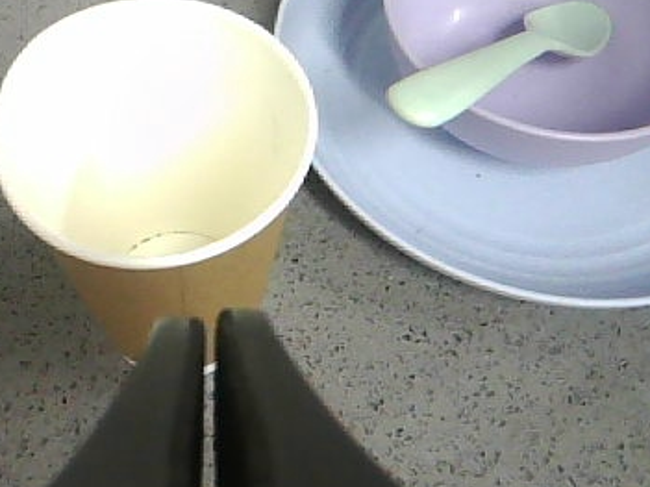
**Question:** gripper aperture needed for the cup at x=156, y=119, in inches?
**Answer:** ~4 in

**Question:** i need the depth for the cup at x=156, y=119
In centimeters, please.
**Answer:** ~30 cm

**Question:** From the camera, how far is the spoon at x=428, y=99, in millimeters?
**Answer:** ~315 mm

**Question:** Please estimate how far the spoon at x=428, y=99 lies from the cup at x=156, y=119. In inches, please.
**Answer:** ~4 in

